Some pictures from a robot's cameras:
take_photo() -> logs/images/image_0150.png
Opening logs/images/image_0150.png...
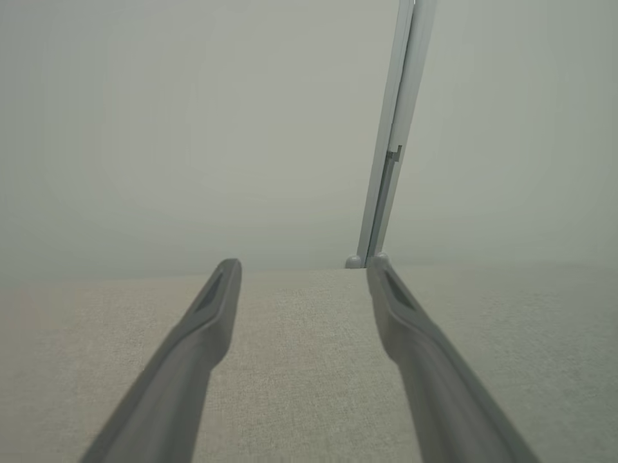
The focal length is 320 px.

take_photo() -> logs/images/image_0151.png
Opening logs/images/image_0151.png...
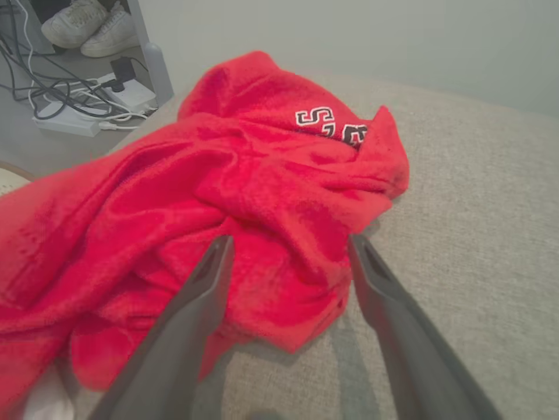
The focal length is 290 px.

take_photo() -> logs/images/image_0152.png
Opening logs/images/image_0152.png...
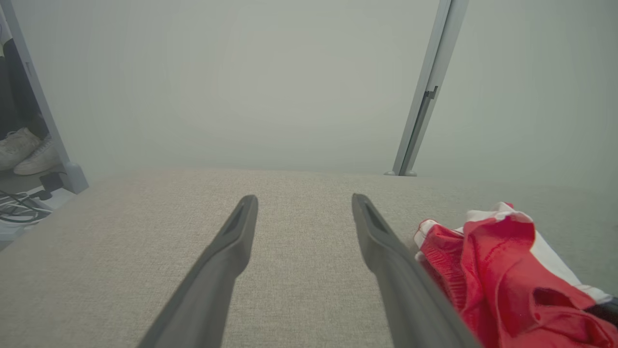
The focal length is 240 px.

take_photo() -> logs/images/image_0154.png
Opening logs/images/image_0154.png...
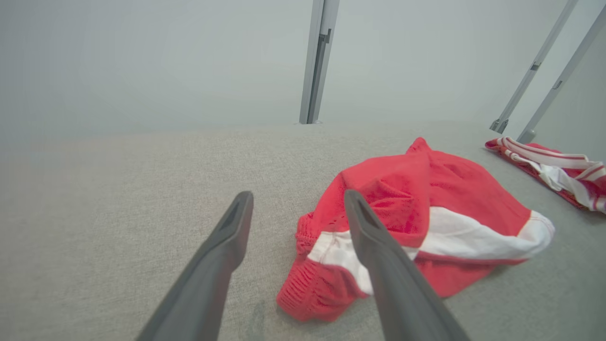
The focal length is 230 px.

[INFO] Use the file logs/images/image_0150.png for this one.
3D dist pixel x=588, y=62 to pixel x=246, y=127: 30.8 inches
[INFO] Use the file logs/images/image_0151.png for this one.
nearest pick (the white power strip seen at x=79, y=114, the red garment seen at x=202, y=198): the red garment
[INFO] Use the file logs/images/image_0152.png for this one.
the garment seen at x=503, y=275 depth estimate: 6.2 inches
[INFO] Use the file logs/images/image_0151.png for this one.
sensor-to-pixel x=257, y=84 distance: 5.5 inches
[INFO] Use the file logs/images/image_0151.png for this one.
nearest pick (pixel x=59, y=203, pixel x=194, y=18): pixel x=59, y=203
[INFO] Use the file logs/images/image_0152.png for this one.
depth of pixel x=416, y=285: 2.5 inches
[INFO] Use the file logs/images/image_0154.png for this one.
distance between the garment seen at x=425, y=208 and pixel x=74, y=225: 11.1 inches
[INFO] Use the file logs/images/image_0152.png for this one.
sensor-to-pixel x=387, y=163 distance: 30.0 inches
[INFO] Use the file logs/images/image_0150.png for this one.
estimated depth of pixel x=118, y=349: 10.8 inches
